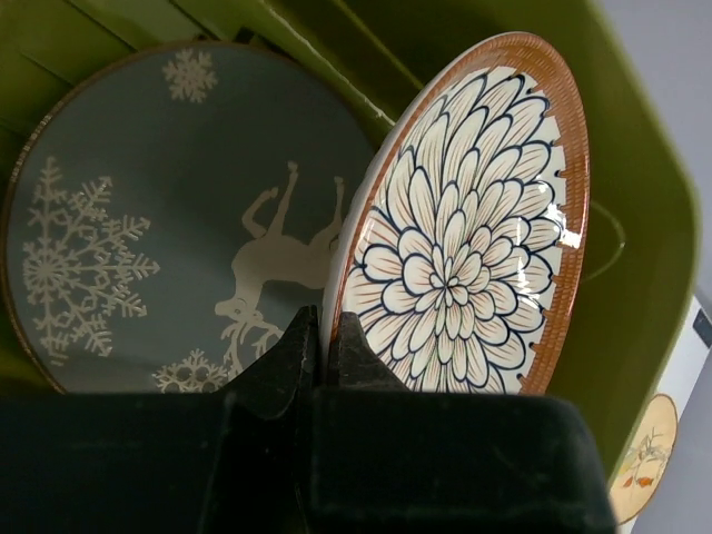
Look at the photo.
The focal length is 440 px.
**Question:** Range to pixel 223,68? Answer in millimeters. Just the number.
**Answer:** 207

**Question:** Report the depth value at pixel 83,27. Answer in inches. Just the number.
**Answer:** 7.7

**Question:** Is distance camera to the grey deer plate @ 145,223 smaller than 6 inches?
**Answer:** no

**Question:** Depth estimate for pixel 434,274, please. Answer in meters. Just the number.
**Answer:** 0.195

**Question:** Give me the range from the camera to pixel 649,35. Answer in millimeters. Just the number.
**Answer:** 385

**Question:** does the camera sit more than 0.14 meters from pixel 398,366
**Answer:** yes

